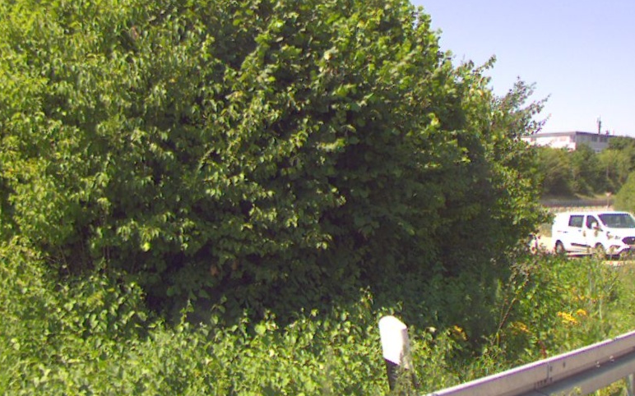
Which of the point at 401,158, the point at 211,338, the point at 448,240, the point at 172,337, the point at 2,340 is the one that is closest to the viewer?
the point at 2,340

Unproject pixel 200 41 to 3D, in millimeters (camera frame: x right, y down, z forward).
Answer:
(-1170, -1502, 8098)

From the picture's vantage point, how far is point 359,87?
976 cm

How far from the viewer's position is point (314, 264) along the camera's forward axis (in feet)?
34.2

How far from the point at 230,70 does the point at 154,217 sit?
225 centimetres

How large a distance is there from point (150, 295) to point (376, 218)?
3485 millimetres

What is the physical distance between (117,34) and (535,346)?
673 centimetres

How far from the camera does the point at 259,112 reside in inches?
308

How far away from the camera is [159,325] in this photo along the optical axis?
700cm

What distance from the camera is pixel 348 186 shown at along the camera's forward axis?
983cm

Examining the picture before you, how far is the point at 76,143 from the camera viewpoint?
7.18m

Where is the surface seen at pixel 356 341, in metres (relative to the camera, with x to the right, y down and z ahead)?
(0.36, 1.34, 8.05)

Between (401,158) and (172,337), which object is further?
(401,158)

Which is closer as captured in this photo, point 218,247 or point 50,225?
point 50,225

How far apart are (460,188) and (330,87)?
407 cm

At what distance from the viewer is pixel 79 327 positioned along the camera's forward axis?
6884 millimetres

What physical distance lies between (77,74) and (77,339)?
232 cm

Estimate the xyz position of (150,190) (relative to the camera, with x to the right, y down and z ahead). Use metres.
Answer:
(-1.60, -0.07, 7.71)

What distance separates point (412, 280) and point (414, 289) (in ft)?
1.41

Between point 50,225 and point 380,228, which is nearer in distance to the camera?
point 50,225

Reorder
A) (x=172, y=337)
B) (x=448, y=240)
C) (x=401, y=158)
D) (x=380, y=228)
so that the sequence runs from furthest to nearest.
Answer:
(x=448, y=240), (x=380, y=228), (x=401, y=158), (x=172, y=337)

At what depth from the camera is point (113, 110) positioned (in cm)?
804

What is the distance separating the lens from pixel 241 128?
7.74 metres
